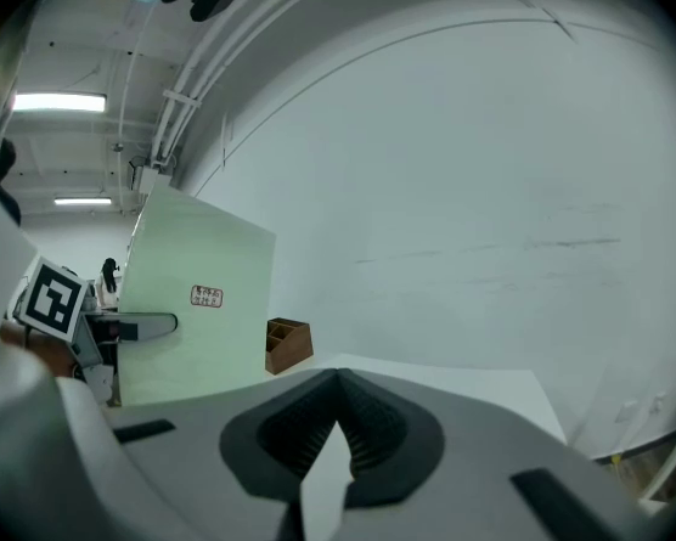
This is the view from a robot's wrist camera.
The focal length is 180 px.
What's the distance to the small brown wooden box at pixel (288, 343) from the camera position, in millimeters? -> 513 millimeters
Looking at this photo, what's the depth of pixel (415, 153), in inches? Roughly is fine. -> 24 inches
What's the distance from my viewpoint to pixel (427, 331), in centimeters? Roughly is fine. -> 61 centimeters
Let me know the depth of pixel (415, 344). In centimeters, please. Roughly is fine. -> 64 centimeters
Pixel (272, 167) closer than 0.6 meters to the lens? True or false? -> false
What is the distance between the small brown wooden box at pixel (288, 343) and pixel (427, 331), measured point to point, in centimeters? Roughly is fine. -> 48 centimeters
